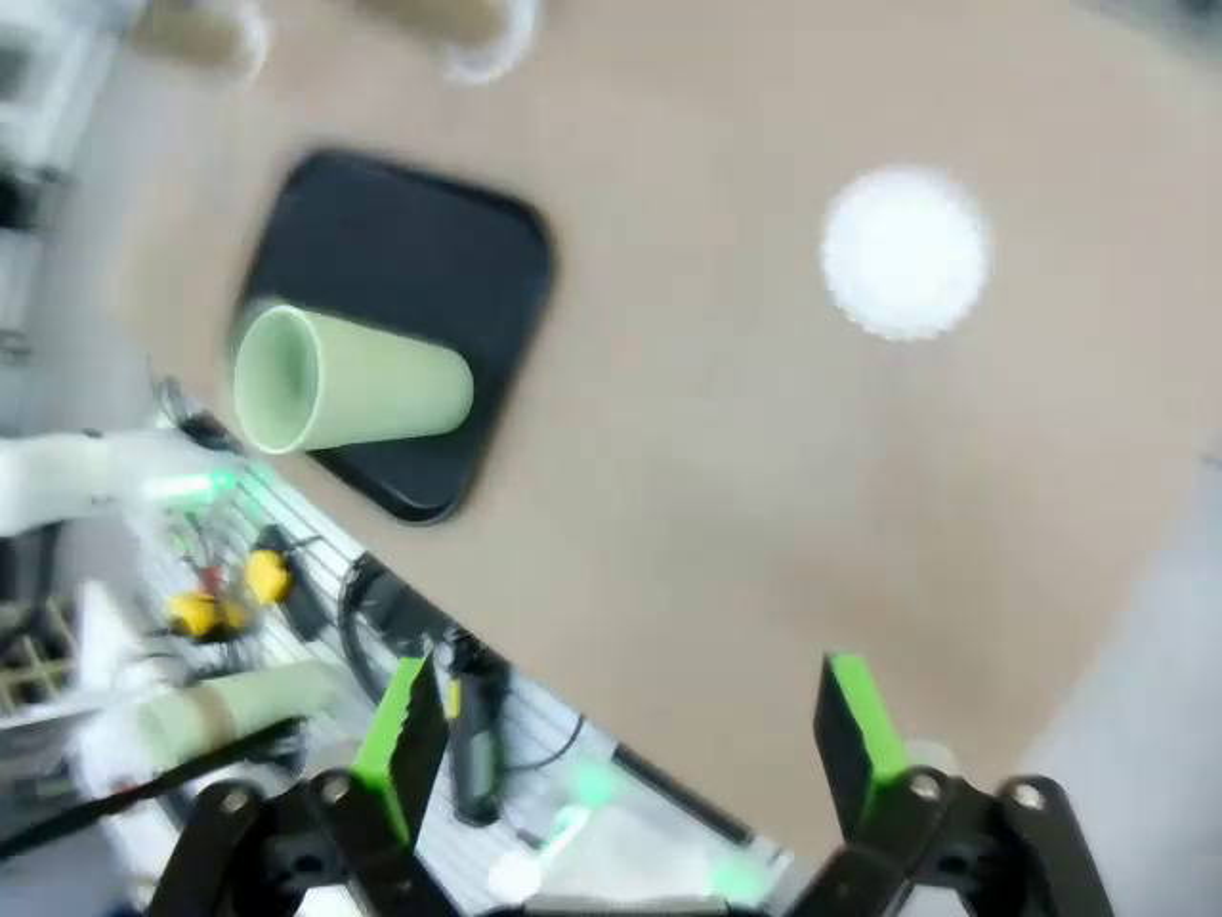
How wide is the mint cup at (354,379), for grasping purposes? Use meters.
About 0.075 m
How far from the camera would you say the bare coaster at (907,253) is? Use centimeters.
About 36.9 cm
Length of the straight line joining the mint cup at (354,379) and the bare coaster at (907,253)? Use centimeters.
About 33.3 cm
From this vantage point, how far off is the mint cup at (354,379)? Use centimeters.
About 37.6 cm
